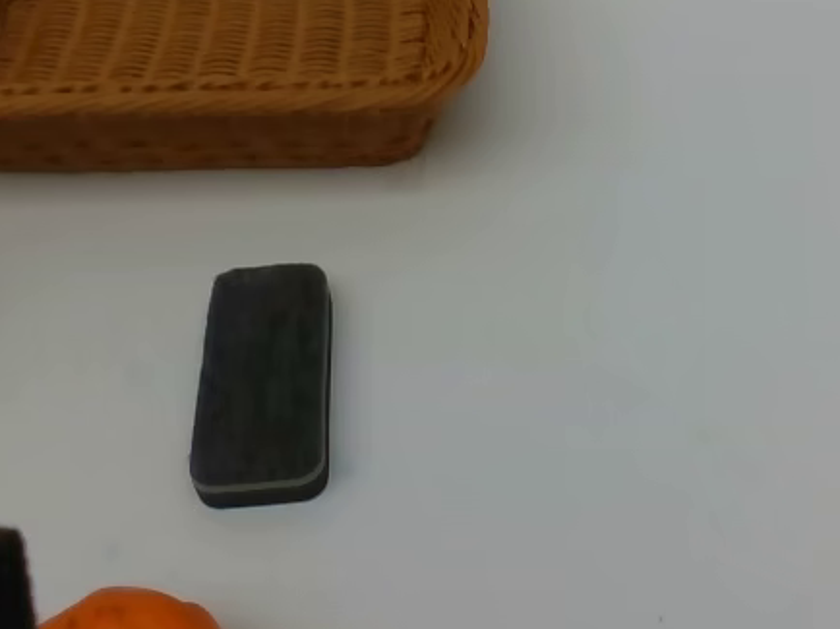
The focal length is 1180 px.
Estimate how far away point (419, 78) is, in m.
0.496
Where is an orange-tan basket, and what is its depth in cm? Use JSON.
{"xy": [171, 22], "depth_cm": 64.3}
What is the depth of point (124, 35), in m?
0.637
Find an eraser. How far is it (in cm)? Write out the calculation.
Location: (262, 382)
Endpoints: (200, 384), (330, 388)
Apparent span = √((330 − 200)² + (388 − 384)²) = 130 px
True span ≈ 5.0 cm
Distance from the camera = focal length × true span / apparent span = 1180 × 5.0 / 130 = 45.4 cm
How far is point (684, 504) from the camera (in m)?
0.428
